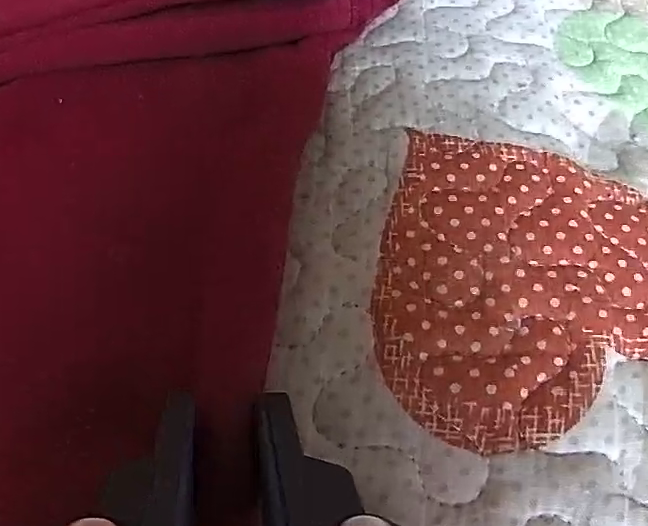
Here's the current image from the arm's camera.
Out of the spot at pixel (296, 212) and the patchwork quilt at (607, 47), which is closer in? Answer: The spot at pixel (296, 212).
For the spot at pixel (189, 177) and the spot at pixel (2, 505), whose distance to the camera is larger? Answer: The spot at pixel (189, 177).
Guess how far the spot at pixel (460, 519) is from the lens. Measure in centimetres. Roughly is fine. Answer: About 12 cm.
